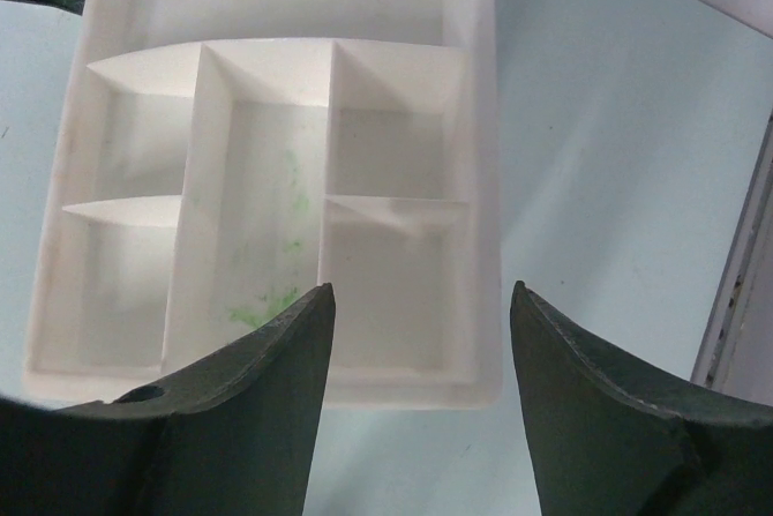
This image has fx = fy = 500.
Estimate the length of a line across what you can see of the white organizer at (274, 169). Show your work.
Physical span ≈ 17.4 cm
Edges: (52, 184), (496, 184)
Apparent span = 496 - 52 = 444 px
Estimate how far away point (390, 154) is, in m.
0.226
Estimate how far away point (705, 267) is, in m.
0.482
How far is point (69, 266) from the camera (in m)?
0.195
